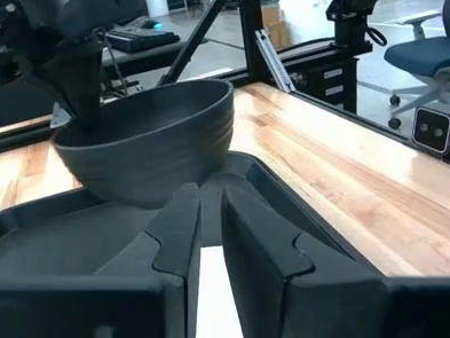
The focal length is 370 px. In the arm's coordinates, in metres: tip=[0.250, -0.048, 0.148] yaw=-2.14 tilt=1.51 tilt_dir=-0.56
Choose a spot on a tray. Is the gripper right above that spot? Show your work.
Tray: pixel (24, 234)
Going straight down, the gripper lands: below the image
Offset right in the image ≈ -0.226 m
Offset up in the image ≈ 0.257 m
Image right, in the arm's axes = (cos(yaw), sin(yaw)) = (cos(-2.14), sin(-2.14)) = (-0.539, -0.842)
Image up, in the arm's axes = (-sin(yaw), cos(yaw)) = (0.842, -0.539)
Move = offset right × image right + offset up × image up = -0.226 × (-0.539, -0.842) + 0.257 × (0.842, -0.539) = (0.338, 0.052) m
Target = tip + move = (0.250, -0.048) + (0.338, 0.052) = (0.588, 0.004) m
Distance to move = √(0.338² + 0.052²) = 0.342 m
Lined up (within 0.02 m)? 0.342 ≥ 0.02, so no
